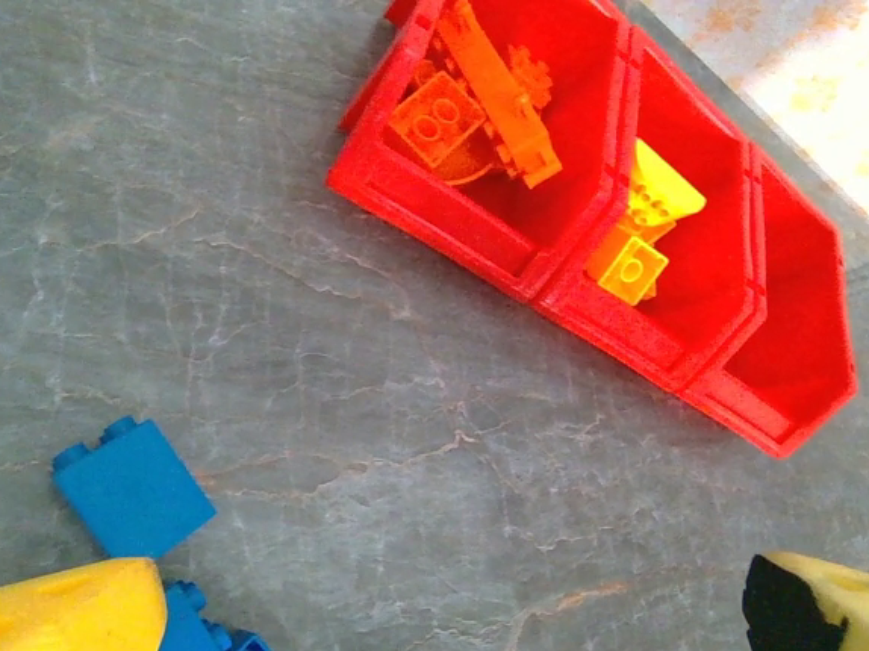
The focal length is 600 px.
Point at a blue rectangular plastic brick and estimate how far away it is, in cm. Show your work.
Position in the image: (132, 491)
Edges: (99, 444), (172, 548)
Apparent size = √((172 - 99)² + (548 - 444)²) = 127 px
True size ≈ 3.9 cm
Distance from the camera = focal length · true size / apparent size = 600 · 3.9 / 127 = 18.4 cm
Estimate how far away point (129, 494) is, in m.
0.18
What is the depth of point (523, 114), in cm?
27.8
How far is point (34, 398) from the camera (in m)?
0.20
